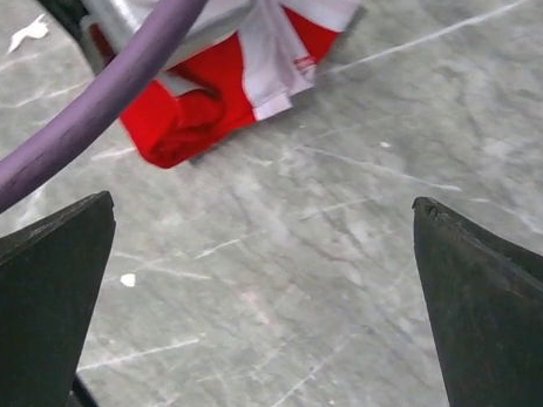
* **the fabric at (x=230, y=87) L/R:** Left
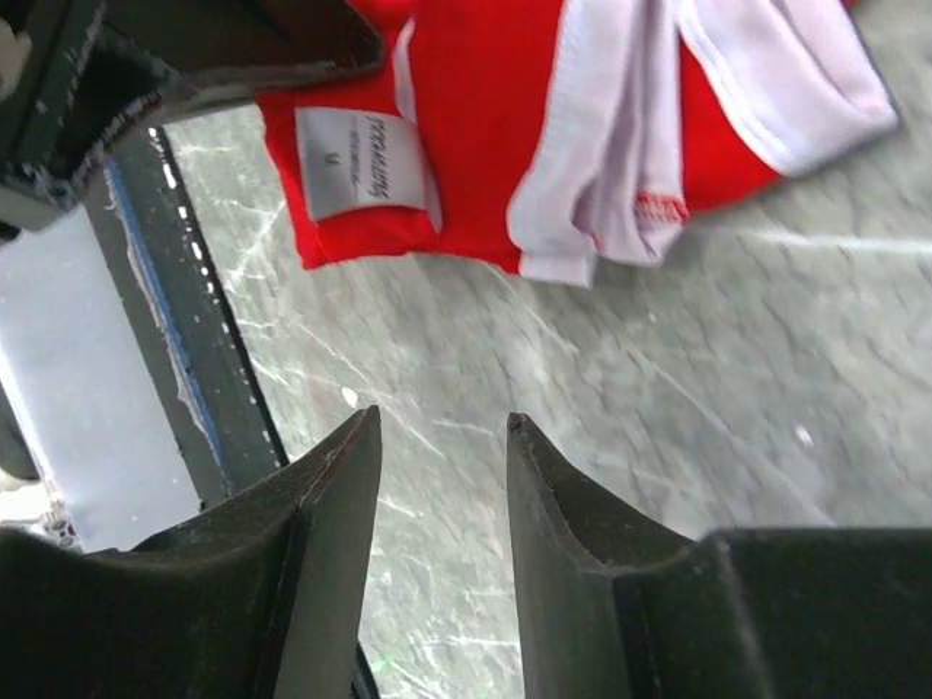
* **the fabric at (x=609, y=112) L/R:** Right
